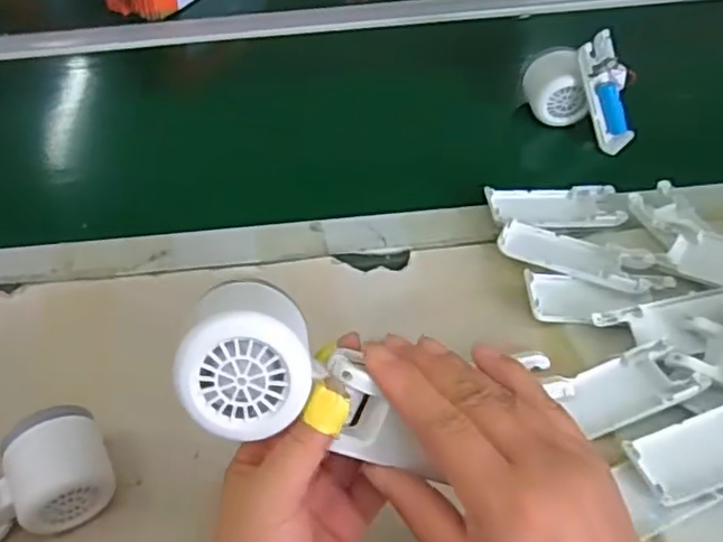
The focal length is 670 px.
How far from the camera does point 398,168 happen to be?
72.1cm

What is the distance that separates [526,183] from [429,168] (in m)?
0.094

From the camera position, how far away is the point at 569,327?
0.506 metres

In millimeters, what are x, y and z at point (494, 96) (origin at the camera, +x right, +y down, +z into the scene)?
(125, -171, 671)

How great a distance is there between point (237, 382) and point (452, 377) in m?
0.093

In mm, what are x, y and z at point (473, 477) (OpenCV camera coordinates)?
(39, 75, 264)

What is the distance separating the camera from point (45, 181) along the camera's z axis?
1.260 meters

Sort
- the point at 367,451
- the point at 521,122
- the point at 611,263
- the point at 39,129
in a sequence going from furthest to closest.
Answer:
the point at 39,129 > the point at 521,122 > the point at 611,263 > the point at 367,451

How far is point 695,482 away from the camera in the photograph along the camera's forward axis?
437 mm

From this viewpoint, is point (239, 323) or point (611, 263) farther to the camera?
point (611, 263)

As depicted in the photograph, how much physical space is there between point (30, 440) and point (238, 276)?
0.198 metres

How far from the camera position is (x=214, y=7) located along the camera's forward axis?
0.789 meters

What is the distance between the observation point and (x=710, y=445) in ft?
1.458

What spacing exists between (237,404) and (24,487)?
18.3cm

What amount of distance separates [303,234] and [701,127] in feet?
1.546

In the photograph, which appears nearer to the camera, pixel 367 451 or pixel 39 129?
pixel 367 451

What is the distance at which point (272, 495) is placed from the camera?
285 millimetres

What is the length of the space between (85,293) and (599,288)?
38.4 centimetres

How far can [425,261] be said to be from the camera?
541mm

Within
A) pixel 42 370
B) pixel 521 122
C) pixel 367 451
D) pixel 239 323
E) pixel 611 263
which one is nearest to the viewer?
pixel 239 323

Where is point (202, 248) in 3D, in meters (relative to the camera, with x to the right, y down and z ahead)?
(-0.134, -0.019, 0.541)

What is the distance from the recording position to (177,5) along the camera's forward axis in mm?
740

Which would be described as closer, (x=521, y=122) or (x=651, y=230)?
(x=651, y=230)
